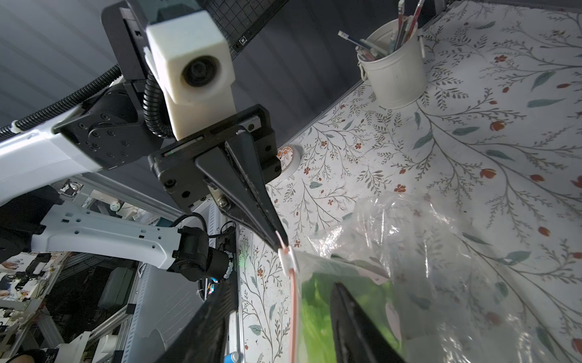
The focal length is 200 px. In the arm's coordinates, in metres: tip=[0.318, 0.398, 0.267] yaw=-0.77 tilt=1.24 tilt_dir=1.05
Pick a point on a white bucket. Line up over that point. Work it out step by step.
White bucket: pixel (395, 73)
Going straight down, the gripper lands at: (402, 337)
Error right in the image ≈ 0.121 m, after correcting for the viewing angle (in raw pixels, the point is left of the landing spot)
Error up in the image ≈ 0.331 m
Image right, in the arm's axes = (cos(yaw), sin(yaw)) = (cos(-0.77), sin(-0.77)) = (0.718, -0.696)
Image up, in the arm's axes = (-sin(yaw), cos(yaw)) = (0.696, 0.718)
Move = error right × image right + error up × image up = 0.121 × (0.718, -0.696) + 0.331 × (0.696, 0.718) = (0.317, 0.153) m
Goal = tip + move = (0.318, 0.398) + (0.317, 0.153) = (0.635, 0.551) m
Length of the move = √(0.317² + 0.153²) = 0.352 m
Lined up already (within 0.02 m)? 0.352 ≥ 0.02, so no
